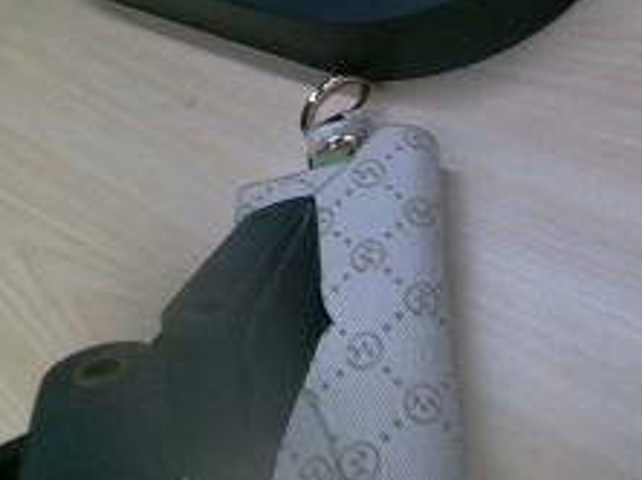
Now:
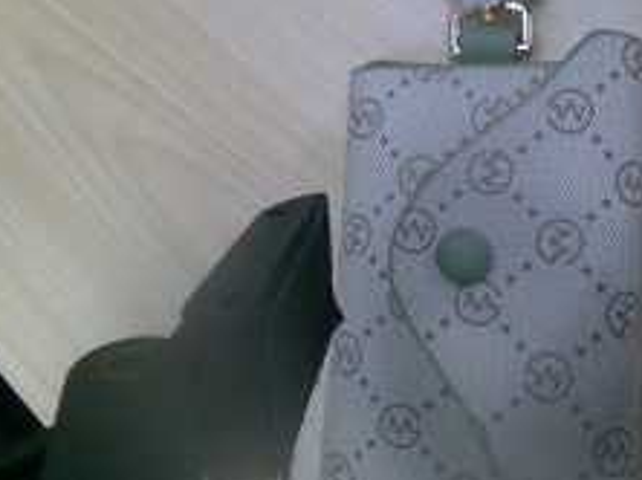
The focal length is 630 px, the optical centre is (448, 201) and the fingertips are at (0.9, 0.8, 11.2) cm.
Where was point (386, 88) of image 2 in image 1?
[256, 195]
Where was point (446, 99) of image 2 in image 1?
[295, 191]
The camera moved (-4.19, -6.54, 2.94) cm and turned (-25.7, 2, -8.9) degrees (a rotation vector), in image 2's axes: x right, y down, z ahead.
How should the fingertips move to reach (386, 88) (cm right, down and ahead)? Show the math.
Match in image 1: (256, 195)
Lens distortion: small
With the camera's turn undone = (256, 195) rotated by (25.7, -2, 8.9) degrees = (233, -149)
Shift in y = -149 − 88 = -237 px
Pixels from centre = -149 − 201 = -350 px
Depth = (focal length × move down − pixels from centre × move ahead) ÷ shift = (630 × (-6.54) − (-350) × 2.94) ÷ (-237) = (-4120.2 − (-1029)) ÷ (-237) = -3091.2 ÷ (-237) = 13.0 cm
Right of the camera = (x − centre x) × depth ÷ focal length = (386 − 448) × 13.0 ÷ 630 = -1.3 cm
Down from the camera = (y − centre y) × depth ÷ focal length = (88 − 201) × 13.0 ÷ 630 = -2.3 cm
From the fingertips = (right, down, depth) − fingertips = (-1.3, -2.3, 13.0) − (0.9, 0.8, 11.2) = (-2.2, -3.1, 1.8) cm
Between the fingers? no
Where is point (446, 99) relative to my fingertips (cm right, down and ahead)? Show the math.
Match in image 1: (295, 191)
Lens distortion: small
With the camera's turn undone = (295, 191) rotated by (25.7, -2, 8.9) degrees = (278, -146)
Shift in y = -146 − 99 = -245 px
Pixels from centre = -146 − 201 = -347 px
Depth = (focal length × move down − pixels from centre × move ahead) ÷ shift = (630 × (-6.54) − (-347) × 2.94) ÷ (-245) = (-4120.2 − (-1020.18)) ÷ (-245) = -3100.02 ÷ (-245) = 12.7 cm
Right of the camera = (x − centre x) × depth ÷ focal length = (446 − 448) × 12.7 ÷ 630 = 0.0 cm
Down from the camera = (y − centre y) × depth ÷ focal length = (99 − 201) × 12.7 ÷ 630 = -2.1 cm
From the fingertips = (right, down, depth) − fingertips = (0.0, -2.1, 12.7) − (0.9, 0.8, 11.2) = (-0.9, -2.9, 1.5) cm
Between the fingers? no
